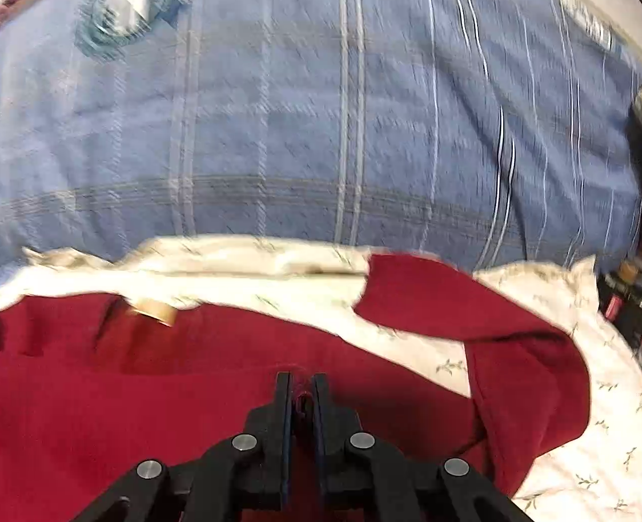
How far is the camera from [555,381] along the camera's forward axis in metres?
0.177

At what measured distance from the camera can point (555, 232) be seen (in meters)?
0.278

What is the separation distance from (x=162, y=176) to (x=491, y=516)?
1.038 feet

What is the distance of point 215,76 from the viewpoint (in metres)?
0.233

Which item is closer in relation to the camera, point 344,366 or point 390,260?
point 344,366

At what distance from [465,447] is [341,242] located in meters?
0.202

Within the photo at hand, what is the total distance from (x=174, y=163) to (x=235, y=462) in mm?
267

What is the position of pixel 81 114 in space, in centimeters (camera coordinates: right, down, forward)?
(-24.4, -16.6, 22.5)

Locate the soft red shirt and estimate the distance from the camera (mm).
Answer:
[90, 419], 120 mm

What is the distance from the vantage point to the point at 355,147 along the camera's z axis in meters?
0.258

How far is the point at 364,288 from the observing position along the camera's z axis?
27.2cm

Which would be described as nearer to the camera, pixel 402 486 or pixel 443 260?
pixel 402 486

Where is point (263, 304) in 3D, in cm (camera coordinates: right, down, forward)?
(-4.7, 3.6, 25.1)

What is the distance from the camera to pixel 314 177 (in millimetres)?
266

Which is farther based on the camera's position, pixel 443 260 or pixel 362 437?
pixel 443 260

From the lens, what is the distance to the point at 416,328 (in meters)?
0.236

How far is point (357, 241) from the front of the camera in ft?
0.943

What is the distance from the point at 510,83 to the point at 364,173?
187 mm
